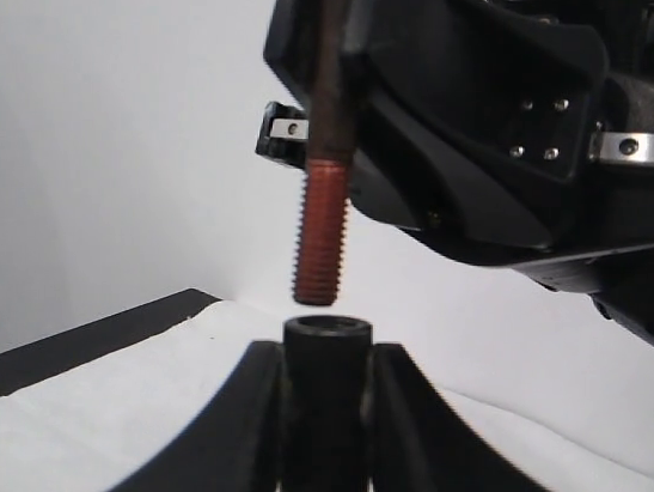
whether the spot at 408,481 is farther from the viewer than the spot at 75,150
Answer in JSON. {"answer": false}
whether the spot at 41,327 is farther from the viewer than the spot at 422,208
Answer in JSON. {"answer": true}
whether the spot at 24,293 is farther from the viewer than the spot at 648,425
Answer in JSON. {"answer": true}
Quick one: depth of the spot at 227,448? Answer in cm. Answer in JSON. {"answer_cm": 7.9}
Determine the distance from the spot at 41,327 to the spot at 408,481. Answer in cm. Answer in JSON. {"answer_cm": 113.8}
